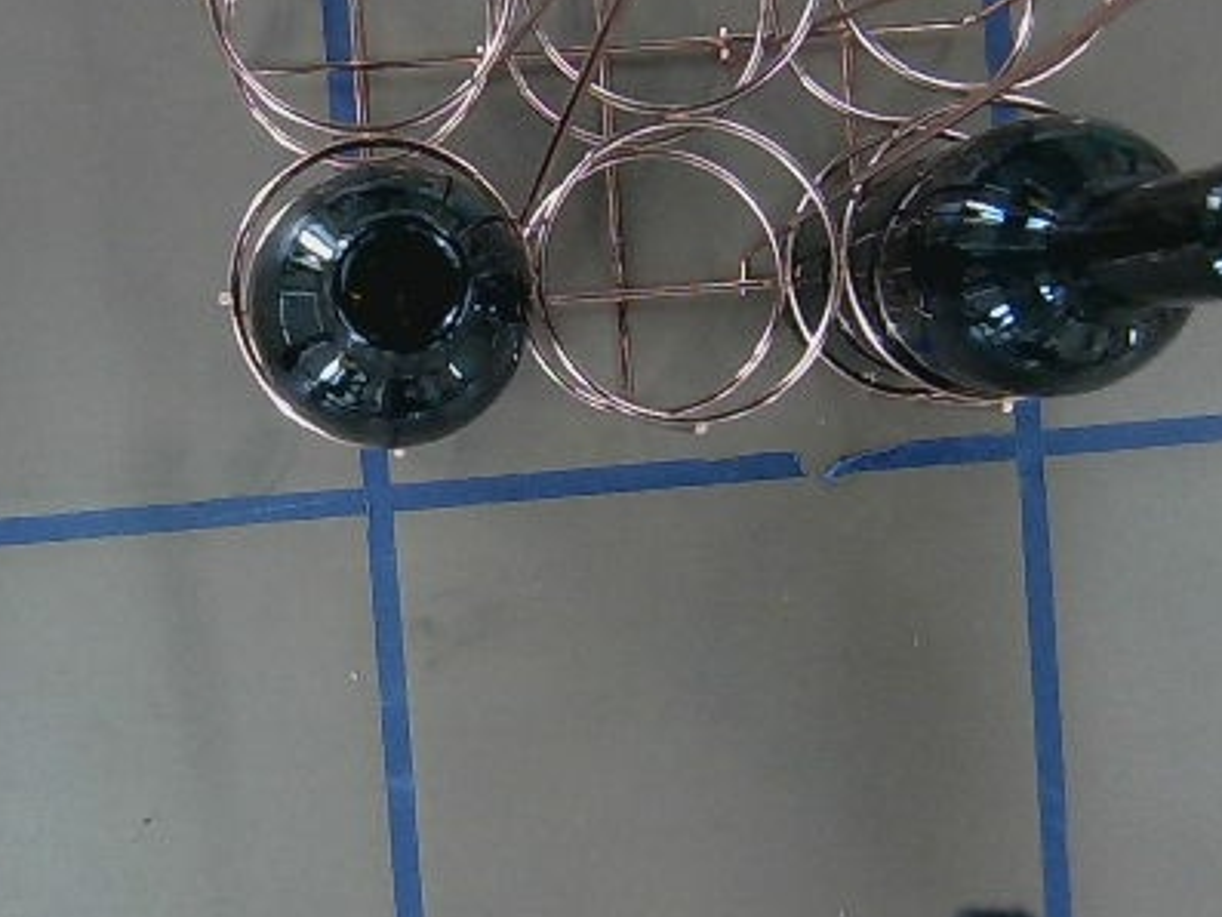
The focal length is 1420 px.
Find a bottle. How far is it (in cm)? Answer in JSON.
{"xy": [1032, 256], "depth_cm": 34.1}
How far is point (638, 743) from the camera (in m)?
0.520
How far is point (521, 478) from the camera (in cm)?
51.6
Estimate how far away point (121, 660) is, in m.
0.516
